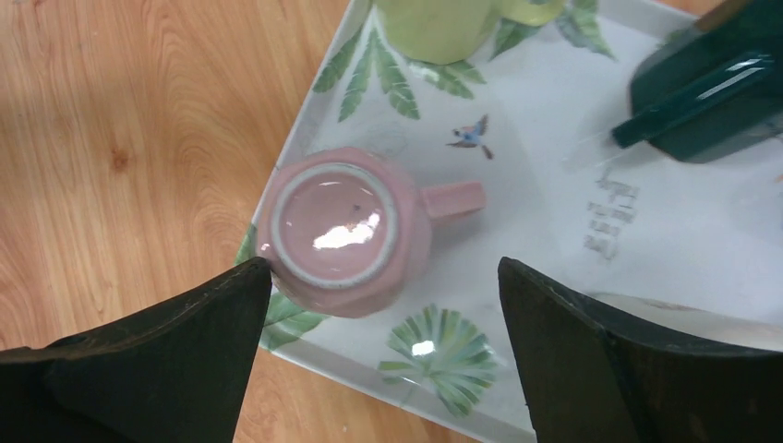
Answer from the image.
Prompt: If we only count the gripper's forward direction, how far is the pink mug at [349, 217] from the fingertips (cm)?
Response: 1.3 cm forward.

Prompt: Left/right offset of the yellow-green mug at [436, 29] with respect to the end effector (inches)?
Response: Best guess: 1.4 in right.

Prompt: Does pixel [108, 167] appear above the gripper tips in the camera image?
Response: Yep.

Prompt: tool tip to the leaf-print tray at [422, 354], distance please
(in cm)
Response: I estimate 12.4 cm.

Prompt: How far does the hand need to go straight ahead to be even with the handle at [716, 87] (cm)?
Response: 9.3 cm from the fingertips.

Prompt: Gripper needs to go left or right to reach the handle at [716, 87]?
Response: The answer is right.

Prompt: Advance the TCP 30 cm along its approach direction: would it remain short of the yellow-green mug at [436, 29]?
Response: Nope

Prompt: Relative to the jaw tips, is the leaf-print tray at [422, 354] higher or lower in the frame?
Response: In the frame, the leaf-print tray at [422, 354] appears lower than the jaw tips.

